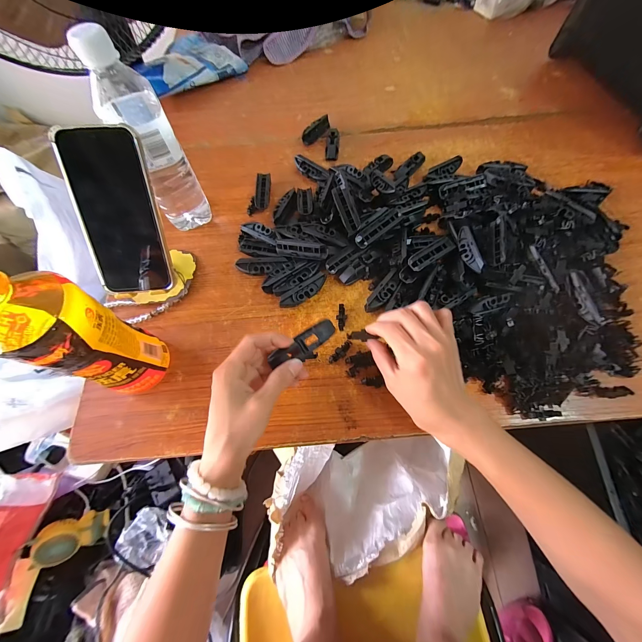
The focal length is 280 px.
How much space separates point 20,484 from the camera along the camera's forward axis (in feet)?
1.587

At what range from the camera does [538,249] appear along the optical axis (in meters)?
0.347

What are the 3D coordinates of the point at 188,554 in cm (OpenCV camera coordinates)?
(-10.7, 18.8, 22.6)

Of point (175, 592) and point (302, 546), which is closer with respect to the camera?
point (175, 592)

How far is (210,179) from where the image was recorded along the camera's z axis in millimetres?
464

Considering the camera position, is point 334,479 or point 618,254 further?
point 334,479

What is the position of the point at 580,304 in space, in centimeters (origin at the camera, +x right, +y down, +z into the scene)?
(30.5, -1.9, 33.0)

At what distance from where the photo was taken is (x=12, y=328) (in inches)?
9.10

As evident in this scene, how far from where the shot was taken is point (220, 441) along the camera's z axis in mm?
224

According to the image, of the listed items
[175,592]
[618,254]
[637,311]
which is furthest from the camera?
[618,254]

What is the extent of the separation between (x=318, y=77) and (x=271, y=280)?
502 mm

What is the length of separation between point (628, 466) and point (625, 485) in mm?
39

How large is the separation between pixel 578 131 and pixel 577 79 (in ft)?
0.502

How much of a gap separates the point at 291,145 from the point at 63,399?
528 mm

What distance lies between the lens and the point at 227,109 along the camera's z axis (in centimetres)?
55.0

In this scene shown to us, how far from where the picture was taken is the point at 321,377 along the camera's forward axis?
331mm

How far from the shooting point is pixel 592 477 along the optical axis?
0.543m

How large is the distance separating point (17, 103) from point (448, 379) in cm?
145.7

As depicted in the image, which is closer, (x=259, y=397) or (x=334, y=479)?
(x=259, y=397)

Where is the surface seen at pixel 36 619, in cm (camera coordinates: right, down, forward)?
(-51.3, 53.8, 50.6)

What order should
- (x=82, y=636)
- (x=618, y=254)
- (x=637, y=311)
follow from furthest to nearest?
(x=82, y=636) > (x=618, y=254) > (x=637, y=311)

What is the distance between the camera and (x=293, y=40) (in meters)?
0.598

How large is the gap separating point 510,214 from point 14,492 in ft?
2.898
